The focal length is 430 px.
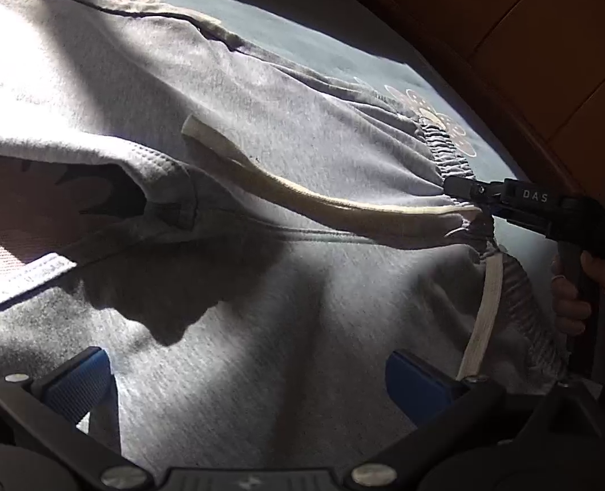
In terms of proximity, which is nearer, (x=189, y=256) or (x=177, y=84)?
(x=189, y=256)

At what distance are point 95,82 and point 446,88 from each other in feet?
2.417

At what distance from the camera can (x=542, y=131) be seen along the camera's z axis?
2.405 ft

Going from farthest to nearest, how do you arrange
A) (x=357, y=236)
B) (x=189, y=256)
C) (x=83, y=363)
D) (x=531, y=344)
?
1. (x=531, y=344)
2. (x=357, y=236)
3. (x=189, y=256)
4. (x=83, y=363)

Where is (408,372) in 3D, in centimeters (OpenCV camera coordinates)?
(3.2, 3.7, 11.9)

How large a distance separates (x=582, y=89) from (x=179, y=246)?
2.786ft

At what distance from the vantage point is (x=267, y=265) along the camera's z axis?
0.650 ft

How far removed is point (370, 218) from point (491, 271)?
111 mm

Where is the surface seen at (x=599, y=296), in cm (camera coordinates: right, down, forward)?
(24.0, 3.9, 27.9)

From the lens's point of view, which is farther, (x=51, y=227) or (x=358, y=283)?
(x=358, y=283)

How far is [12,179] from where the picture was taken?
153 millimetres

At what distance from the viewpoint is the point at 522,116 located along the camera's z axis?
75.8 cm

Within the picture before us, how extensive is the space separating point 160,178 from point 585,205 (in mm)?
277

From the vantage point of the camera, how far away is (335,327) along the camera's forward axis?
20.5 centimetres

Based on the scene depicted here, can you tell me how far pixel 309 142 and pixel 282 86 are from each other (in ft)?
0.217

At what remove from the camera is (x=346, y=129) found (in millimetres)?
343

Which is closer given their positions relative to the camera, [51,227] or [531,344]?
[51,227]

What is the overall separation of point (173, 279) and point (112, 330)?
0.117 ft

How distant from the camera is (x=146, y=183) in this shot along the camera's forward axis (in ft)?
0.512

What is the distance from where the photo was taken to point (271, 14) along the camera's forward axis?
49.1 centimetres

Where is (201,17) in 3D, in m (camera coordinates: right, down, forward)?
(-0.081, -0.197, 0.322)

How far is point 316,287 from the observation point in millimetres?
211

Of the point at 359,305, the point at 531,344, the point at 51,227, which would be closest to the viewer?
the point at 51,227
